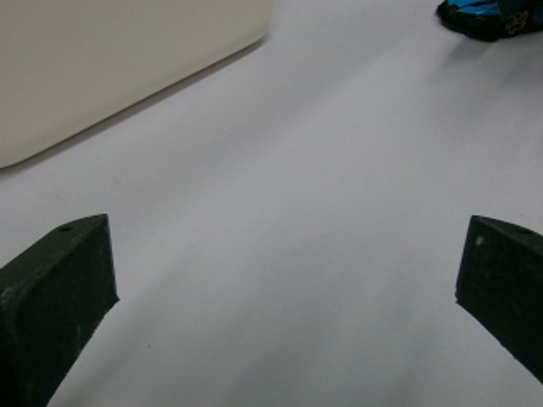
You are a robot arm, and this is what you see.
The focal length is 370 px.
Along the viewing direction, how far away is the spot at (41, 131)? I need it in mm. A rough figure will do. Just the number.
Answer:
197
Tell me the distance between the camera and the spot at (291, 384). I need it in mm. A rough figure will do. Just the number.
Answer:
127
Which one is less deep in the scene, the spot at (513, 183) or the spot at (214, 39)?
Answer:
spot at (513, 183)
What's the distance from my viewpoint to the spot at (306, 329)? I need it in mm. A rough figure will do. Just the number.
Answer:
140
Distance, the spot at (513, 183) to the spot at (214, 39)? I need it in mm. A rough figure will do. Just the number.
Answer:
200
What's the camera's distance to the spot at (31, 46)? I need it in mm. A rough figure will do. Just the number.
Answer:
170
